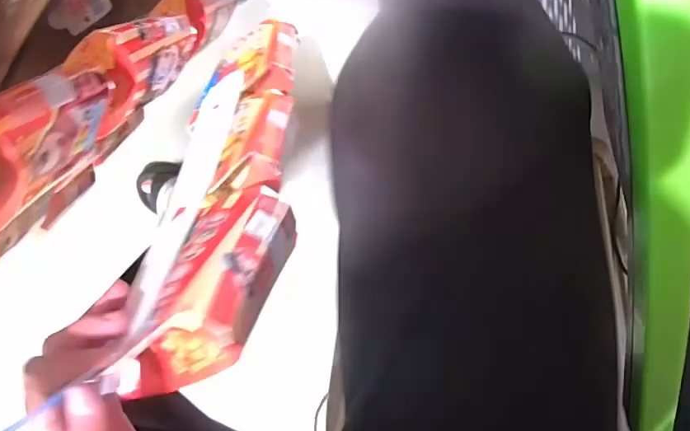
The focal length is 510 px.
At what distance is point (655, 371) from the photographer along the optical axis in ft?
0.641

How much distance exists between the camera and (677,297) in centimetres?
17.3

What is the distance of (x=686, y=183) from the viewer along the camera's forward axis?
0.479ft

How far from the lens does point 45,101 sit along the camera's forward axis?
0.275 m
